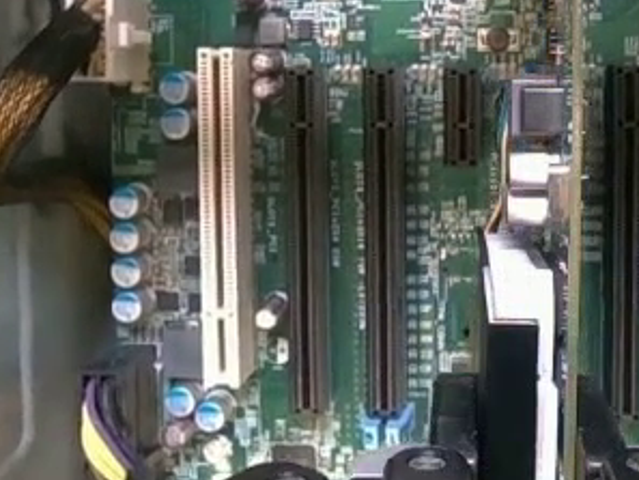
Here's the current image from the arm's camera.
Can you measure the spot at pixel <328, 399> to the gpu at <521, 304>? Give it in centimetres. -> 10.2 centimetres
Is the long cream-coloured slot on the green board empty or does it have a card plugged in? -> The cream-coloured slot is empty.
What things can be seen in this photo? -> A green circuit board with expansion slots, capacitors, an installed card, and some cables is in view.
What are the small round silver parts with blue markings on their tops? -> Capacitors
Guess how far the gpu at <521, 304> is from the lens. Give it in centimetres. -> 13.7 centimetres
